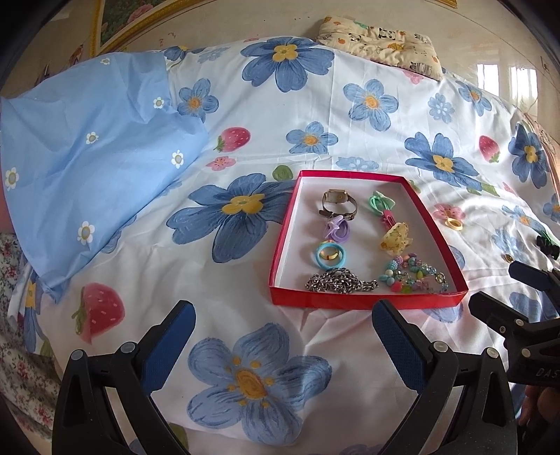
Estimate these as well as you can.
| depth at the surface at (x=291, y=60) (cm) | 47 |
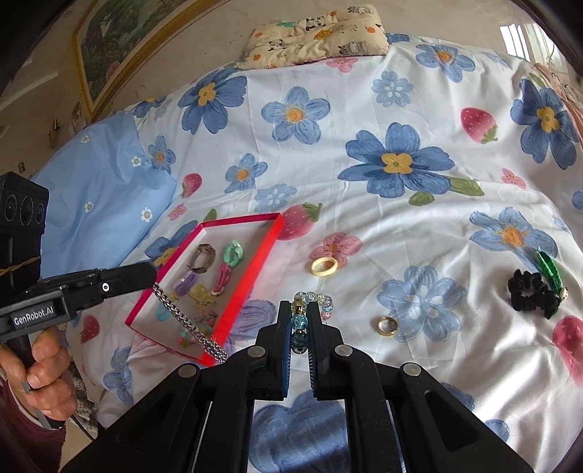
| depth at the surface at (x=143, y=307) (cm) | 34 |
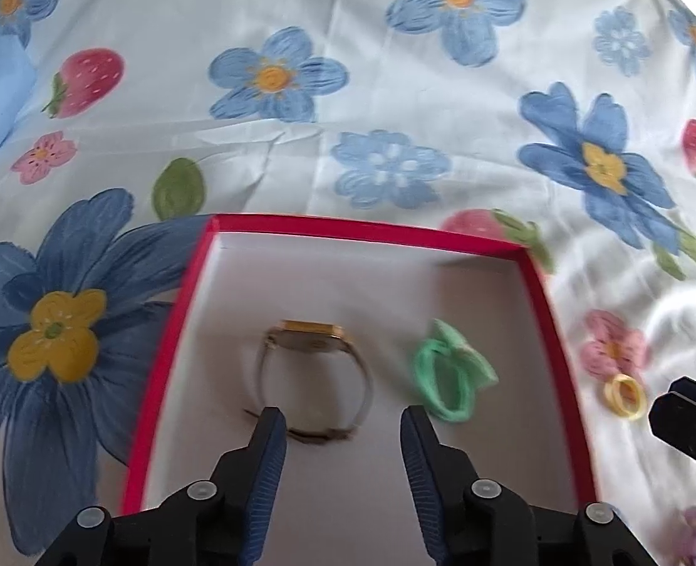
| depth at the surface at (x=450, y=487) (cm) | 8 |
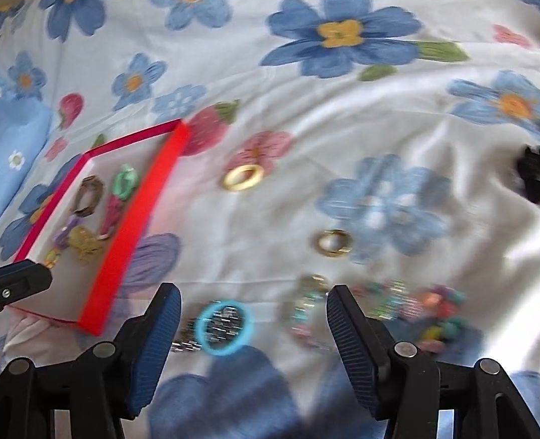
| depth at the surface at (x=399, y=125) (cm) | 28 |
